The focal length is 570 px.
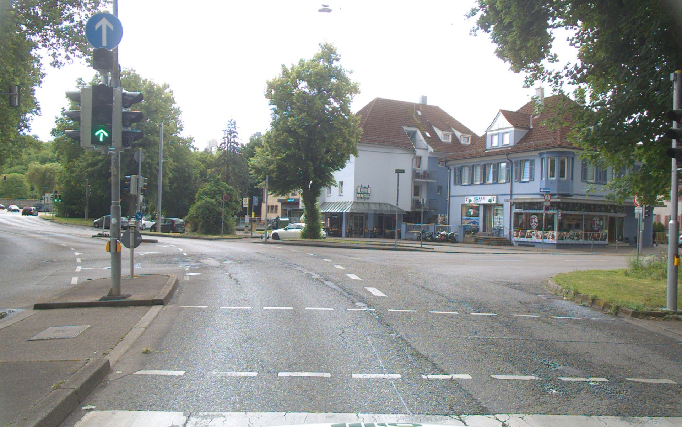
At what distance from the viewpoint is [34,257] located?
66.4ft

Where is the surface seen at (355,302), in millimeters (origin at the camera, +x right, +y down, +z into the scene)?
(158, 1579, 10267)

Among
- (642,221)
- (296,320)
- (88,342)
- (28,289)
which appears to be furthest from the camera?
(642,221)

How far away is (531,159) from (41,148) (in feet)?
140

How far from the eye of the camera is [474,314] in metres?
9.47

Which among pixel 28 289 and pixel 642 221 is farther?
pixel 642 221

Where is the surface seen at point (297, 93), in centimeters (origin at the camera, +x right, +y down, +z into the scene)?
(-278, -632, 3275)

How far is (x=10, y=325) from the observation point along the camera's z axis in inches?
312

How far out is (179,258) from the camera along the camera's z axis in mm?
20261

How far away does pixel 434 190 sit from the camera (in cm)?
6046

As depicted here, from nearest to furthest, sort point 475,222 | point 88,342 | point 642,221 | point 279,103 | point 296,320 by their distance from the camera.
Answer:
1. point 88,342
2. point 296,320
3. point 279,103
4. point 642,221
5. point 475,222

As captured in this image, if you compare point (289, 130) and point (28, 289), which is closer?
point (28, 289)

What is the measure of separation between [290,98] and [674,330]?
2884 cm

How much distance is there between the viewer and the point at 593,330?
8.55 metres

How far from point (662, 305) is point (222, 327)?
7.73m

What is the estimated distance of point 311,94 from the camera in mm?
36072

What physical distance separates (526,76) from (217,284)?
11.1m

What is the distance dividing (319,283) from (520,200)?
3458 centimetres

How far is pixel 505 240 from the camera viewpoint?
4691cm

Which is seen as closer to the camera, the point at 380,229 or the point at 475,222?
the point at 475,222

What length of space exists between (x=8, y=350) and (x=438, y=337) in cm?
509

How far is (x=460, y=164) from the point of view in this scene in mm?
52968

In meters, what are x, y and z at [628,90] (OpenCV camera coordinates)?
(6.79, -2.74, 13.80)
